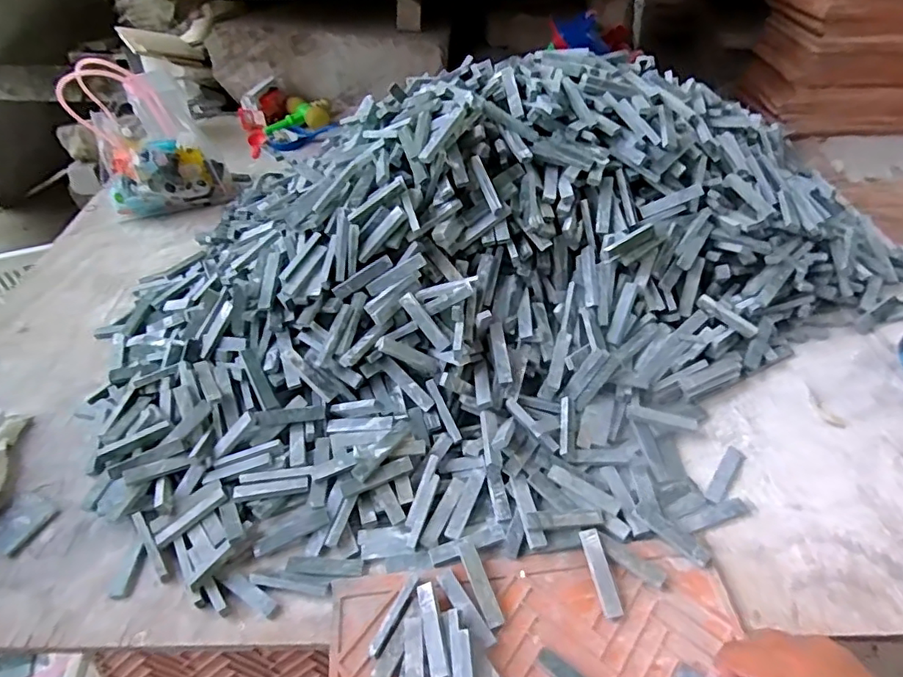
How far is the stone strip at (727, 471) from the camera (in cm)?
47.4
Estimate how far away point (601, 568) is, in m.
0.41
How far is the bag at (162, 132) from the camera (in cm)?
76.4
